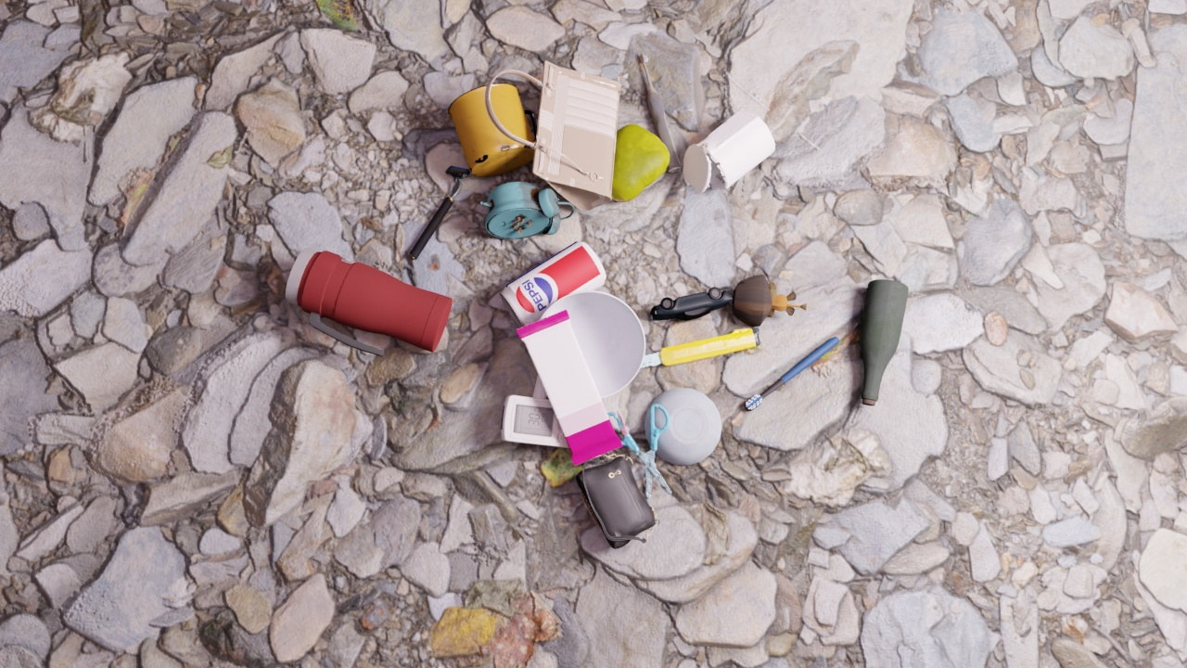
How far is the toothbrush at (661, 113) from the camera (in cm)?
122.6
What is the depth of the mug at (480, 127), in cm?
116.3
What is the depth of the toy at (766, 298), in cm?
117.2
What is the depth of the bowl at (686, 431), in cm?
114.3
